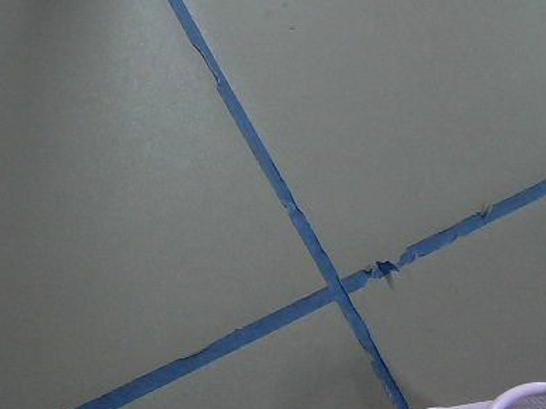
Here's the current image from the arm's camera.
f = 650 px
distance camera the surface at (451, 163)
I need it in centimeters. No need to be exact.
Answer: 48 cm or so.
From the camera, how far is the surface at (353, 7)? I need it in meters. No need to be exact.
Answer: Around 0.51 m.
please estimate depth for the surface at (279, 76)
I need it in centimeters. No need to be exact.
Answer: The camera is 47 cm from the surface at (279, 76).
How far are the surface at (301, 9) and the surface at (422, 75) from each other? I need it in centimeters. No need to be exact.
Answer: Best guess: 10 cm.
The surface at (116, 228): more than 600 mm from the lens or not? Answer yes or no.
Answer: no
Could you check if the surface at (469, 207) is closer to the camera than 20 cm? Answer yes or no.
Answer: no
